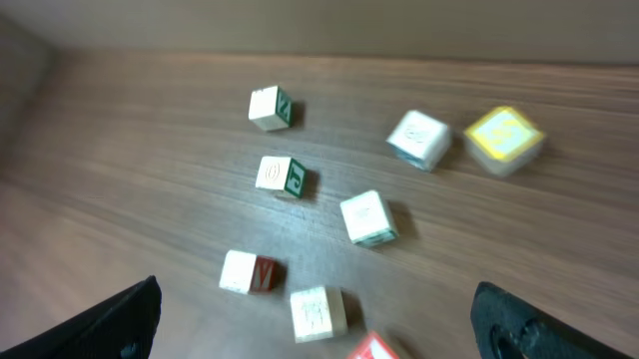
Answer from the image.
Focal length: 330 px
> Once the photo is flipped top to bottom, which side of the frame holds the wooden cube at <420, 139>, right or left?
A) left
B) right
B
> A graduated filter darkens the photo progressively toward its top edge. Which of the pale block at <371, 228> or the wooden cube at <420, 139> gets darkened more?
A) the wooden cube
B) the pale block
A
